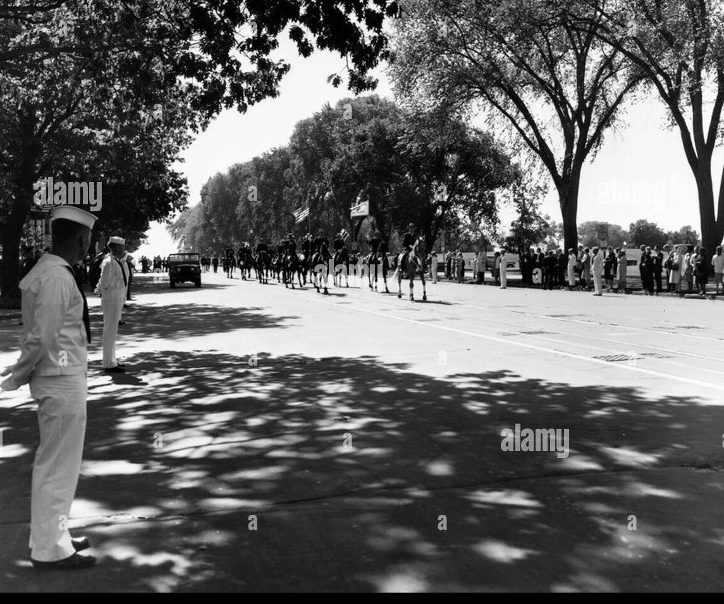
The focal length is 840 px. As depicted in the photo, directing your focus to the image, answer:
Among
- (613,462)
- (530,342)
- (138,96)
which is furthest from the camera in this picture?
(138,96)

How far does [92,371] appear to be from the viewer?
11.6m

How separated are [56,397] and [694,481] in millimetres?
4054

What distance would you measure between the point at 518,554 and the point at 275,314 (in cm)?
1798

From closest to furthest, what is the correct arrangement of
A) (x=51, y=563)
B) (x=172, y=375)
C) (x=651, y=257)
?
(x=51, y=563) → (x=172, y=375) → (x=651, y=257)

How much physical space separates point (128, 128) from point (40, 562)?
23641 millimetres

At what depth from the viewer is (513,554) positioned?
4257 mm

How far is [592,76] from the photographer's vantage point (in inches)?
1568

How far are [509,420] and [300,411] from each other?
206 centimetres

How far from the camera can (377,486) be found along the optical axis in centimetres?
556

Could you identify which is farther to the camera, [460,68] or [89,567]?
[460,68]

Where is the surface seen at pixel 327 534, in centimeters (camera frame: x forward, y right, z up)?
(462, -19, -128)

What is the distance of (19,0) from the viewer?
18176 mm

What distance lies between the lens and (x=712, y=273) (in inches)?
1478

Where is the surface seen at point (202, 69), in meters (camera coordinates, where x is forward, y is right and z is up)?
(16.18, -3.09, 4.49)

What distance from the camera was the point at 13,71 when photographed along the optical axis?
2048 centimetres

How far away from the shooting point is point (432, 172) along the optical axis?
2333 inches

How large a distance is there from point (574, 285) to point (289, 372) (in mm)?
28122

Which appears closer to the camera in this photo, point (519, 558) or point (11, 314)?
point (519, 558)

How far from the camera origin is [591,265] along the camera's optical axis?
3592cm

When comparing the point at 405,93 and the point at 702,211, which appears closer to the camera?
the point at 702,211

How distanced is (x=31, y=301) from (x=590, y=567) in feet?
10.2

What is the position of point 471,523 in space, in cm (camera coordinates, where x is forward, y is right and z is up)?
(474, 62, -126)
